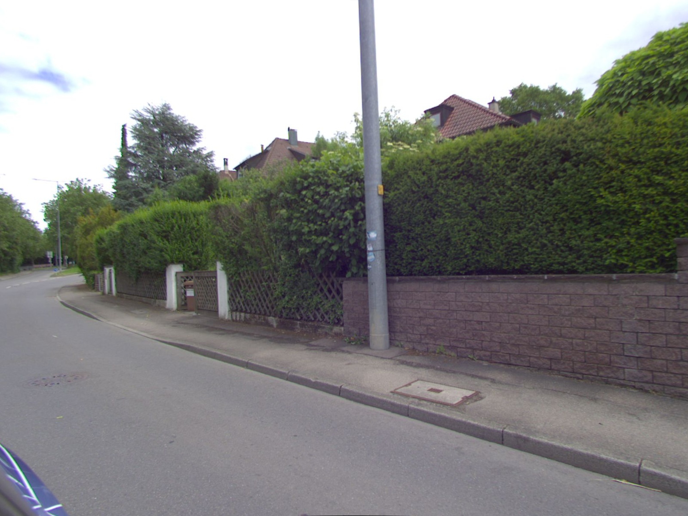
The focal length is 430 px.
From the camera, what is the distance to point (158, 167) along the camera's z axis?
3512 cm

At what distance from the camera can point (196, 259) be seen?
14.2 metres

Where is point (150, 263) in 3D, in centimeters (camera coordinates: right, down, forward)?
(-649, 17, 1465)

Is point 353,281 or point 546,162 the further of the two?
point 353,281

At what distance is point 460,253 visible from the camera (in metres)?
6.14

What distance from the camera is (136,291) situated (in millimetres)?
16775

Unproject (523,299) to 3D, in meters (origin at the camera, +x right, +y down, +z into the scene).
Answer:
(2.25, 0.50, 5.30)

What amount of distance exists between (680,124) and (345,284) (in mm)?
5084

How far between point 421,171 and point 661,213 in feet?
10.0

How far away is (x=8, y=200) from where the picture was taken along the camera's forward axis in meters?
65.3

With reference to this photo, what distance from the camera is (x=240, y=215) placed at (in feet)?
35.0

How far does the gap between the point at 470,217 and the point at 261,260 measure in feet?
17.1

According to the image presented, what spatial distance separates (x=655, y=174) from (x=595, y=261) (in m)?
1.09

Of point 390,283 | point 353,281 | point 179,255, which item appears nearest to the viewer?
point 390,283

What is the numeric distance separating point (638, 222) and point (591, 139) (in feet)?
3.47

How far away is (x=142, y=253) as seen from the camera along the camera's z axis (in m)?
15.0

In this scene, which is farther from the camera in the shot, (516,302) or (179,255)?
(179,255)

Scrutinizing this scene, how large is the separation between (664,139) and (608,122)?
59 centimetres

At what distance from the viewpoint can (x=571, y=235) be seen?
508 cm

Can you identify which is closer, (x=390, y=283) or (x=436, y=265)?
(x=436, y=265)

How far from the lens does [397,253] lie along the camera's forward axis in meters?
7.02

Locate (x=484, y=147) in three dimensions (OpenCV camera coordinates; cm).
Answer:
(189, -145, 572)

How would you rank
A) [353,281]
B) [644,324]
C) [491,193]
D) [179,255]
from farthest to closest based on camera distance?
[179,255]
[353,281]
[491,193]
[644,324]
